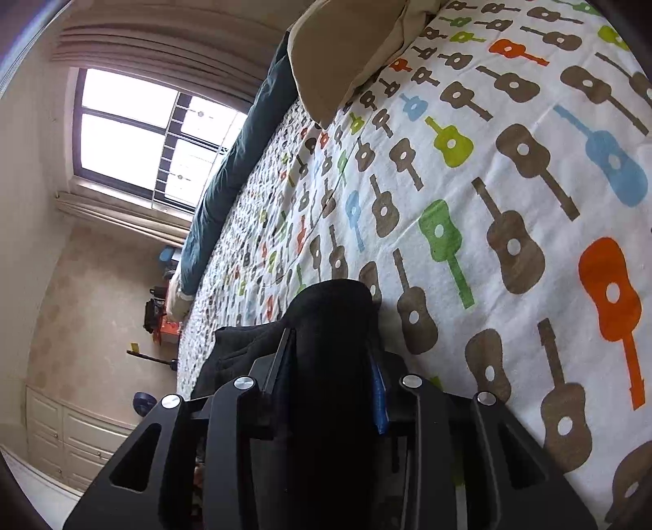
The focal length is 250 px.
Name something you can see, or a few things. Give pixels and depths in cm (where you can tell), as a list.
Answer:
- pants (334,318): 10.6 cm
- window (138,134)

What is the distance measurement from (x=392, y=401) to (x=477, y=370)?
3.1 centimetres

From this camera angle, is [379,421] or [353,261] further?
[353,261]

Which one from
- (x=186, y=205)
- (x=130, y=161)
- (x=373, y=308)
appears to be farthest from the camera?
(x=186, y=205)

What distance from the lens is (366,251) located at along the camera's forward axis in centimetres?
14.1

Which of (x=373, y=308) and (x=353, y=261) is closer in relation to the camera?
(x=373, y=308)

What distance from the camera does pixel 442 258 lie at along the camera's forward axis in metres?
0.094

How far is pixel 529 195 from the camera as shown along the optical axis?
2.49 inches

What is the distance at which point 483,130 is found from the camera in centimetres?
8.4

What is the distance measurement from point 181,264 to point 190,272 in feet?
0.553

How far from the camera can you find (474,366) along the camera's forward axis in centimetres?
7.0

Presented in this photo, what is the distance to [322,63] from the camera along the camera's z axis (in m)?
0.192

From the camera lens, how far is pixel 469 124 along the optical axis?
0.092 m

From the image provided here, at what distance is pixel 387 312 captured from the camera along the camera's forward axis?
11.4 cm

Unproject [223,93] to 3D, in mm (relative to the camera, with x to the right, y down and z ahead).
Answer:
(-612, -1031, 1060)

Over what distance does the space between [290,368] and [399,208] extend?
9.4 cm

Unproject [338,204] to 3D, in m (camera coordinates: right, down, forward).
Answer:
(0.007, -0.052, 0.186)

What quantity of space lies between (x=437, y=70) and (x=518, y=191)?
0.124m
